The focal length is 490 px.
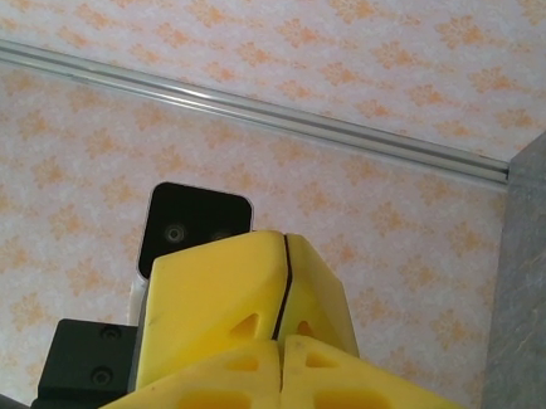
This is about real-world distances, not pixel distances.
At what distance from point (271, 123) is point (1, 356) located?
0.54 meters

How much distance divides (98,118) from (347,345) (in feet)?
2.70

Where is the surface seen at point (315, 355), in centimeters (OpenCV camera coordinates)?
(0.7, 2.5, 8.4)

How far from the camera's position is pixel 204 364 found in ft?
0.27

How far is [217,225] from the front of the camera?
0.20 meters

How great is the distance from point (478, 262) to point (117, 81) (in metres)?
0.66

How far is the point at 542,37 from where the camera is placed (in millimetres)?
496

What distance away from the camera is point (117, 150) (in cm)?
82.6

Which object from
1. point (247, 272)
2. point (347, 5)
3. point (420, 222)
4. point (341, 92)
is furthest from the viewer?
point (420, 222)

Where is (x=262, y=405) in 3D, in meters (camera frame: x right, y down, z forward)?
(-0.001, 0.028, 0.069)

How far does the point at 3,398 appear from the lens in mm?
218

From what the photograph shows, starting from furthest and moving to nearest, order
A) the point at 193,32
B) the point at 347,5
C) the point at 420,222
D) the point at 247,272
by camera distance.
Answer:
the point at 420,222 → the point at 193,32 → the point at 347,5 → the point at 247,272

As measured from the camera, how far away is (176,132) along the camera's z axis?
2.732 ft

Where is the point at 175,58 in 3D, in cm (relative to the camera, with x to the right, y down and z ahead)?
(-15.2, -22.9, 76.1)

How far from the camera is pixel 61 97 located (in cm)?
85.8

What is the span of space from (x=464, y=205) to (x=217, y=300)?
29.88 inches

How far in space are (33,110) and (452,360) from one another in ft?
2.61

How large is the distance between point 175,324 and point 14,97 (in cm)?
90.2

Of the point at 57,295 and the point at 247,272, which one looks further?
the point at 57,295

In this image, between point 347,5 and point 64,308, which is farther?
point 64,308

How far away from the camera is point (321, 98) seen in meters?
0.75

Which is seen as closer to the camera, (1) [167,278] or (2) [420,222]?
(1) [167,278]

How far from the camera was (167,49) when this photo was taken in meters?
0.74
